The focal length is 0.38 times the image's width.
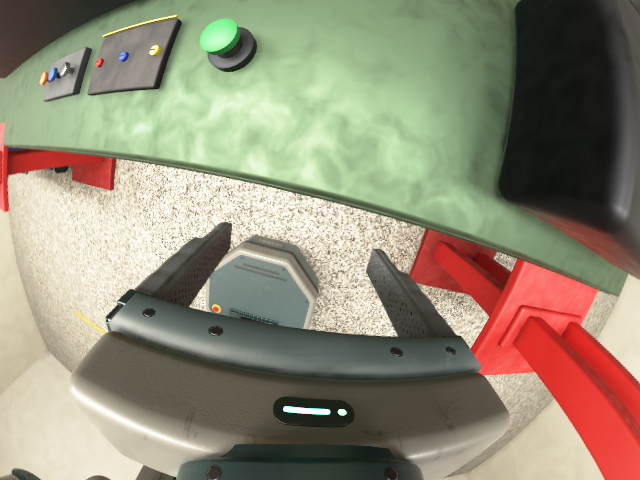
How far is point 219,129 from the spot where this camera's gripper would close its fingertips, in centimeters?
24.7

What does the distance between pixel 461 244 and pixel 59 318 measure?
177.23 inches

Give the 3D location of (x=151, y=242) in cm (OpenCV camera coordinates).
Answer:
(-110.8, 1.6, 133.3)

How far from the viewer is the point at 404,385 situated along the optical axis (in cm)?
5.8

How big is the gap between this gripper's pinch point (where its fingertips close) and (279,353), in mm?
146

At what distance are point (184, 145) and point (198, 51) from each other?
166mm

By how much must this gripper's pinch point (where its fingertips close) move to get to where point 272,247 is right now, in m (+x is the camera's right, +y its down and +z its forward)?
(-0.205, 0.028, 0.909)

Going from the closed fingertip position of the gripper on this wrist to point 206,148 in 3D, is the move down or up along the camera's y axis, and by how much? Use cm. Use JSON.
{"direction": "up", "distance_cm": 14.8}

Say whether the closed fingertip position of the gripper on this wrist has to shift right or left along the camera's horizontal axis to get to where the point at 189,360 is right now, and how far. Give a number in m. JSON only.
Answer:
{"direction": "left", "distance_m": 0.018}

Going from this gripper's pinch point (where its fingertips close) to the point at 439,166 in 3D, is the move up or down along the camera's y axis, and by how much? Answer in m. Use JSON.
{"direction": "up", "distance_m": 0.115}

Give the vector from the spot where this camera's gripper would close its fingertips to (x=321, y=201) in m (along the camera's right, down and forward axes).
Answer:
(0.024, -0.199, 0.994)

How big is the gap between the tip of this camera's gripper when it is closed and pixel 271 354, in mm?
147

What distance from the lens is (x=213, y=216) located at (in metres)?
1.257

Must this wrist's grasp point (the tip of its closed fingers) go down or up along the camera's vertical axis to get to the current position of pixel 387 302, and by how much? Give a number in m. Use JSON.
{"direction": "down", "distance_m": 0.036}

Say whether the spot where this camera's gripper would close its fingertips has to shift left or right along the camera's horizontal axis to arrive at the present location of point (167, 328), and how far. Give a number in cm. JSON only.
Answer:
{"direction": "left", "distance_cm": 2.9}

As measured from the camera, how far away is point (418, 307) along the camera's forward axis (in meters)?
0.125

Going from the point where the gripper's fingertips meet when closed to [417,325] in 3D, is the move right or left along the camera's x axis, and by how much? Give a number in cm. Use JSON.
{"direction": "right", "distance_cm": 6.8}

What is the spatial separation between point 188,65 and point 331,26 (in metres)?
0.237

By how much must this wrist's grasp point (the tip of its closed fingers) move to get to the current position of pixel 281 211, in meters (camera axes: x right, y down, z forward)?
(-0.181, -0.153, 1.021)

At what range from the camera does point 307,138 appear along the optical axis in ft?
1.045
